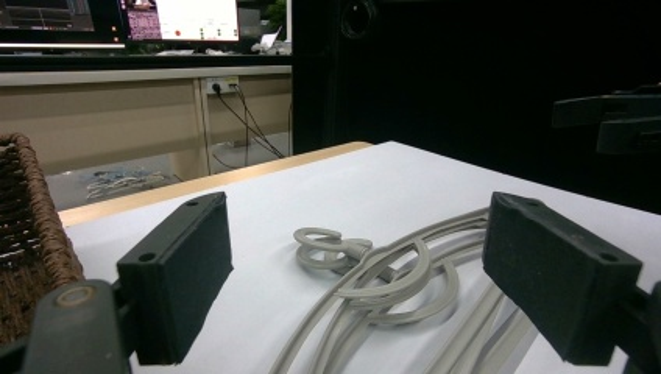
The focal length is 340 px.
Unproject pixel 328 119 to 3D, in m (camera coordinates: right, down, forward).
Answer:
(-0.010, -0.293, 1.462)

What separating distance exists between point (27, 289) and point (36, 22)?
173.7 centimetres

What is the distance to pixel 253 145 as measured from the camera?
2.01 meters

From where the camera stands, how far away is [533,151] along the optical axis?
36.49 inches

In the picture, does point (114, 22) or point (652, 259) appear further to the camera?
point (114, 22)

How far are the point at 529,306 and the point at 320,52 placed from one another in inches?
55.91

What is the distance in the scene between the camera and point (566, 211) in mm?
468

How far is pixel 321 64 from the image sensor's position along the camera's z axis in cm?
139.5

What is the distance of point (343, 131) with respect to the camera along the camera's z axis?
144.5 centimetres

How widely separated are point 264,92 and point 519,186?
1520mm

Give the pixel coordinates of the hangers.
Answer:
[328,251]

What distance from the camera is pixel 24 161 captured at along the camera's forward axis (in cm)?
25.0

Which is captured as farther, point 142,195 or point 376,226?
point 142,195

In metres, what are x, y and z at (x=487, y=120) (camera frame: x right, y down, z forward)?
(0.463, -0.196, 0.995)

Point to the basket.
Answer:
[31, 218]

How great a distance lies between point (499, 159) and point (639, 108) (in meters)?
0.75

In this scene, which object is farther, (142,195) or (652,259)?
(142,195)

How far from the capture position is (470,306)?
0.972 feet

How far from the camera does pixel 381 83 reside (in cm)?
124.1
